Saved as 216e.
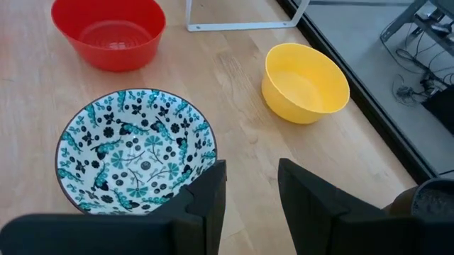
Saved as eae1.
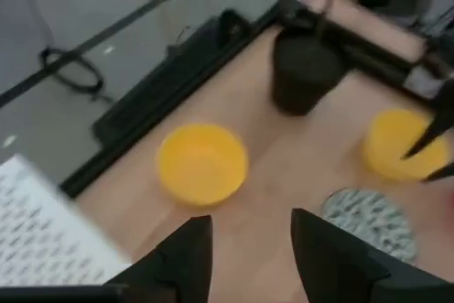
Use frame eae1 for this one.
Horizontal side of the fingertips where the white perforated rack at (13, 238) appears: left
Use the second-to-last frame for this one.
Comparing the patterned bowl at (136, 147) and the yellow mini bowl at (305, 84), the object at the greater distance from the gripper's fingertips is the yellow mini bowl.
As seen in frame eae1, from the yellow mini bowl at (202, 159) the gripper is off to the right.
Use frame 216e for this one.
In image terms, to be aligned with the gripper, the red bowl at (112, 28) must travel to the right.
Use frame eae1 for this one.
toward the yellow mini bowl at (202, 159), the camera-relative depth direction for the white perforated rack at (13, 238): farther
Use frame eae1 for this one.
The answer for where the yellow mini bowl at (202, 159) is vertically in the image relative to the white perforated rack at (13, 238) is up.
